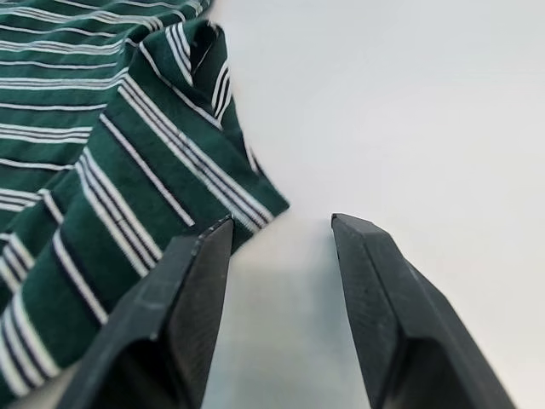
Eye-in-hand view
1. closest to cam between the spot at <98, 253> and the spot at <66, 38>?
the spot at <98, 253>
2. I need to know which is nearer the camera, the spot at <60, 179> or the spot at <261, 290>.
the spot at <261, 290>
3. How far away from the viewer does the spot at <44, 164> sit? Roughly is fine. Spell it out.
one hundred twenty-three millimetres
4. What is the distance between the camera and the spot at <31, 204>? Roughly is fine. Spell it out.
one hundred thirteen millimetres
